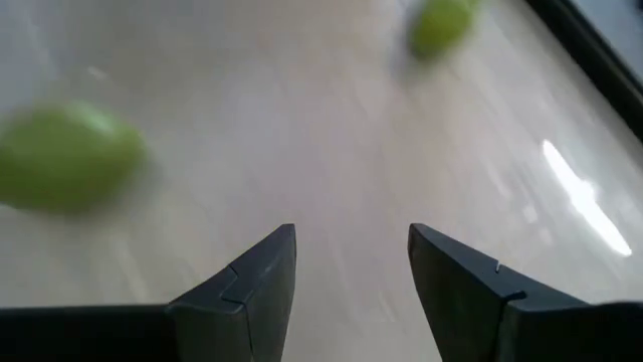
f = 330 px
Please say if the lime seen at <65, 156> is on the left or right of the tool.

The answer is left.

